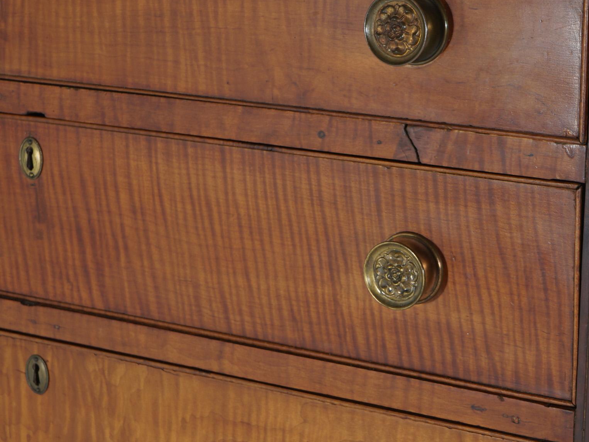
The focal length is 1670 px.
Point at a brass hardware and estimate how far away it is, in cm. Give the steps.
Position in the image: (407, 26)
Edge pixels: (364, 35), (449, 18)
Size in pixels = √((449 − 364)² + (35 − 18)²) = 87 px
Actual size ≈ 4.6 cm
Depth = focal length × actual size / size in pixels = 1670 × 4.6 / 87 = 88.3 cm
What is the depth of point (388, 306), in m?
0.931
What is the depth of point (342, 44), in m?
0.921
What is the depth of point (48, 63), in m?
1.020
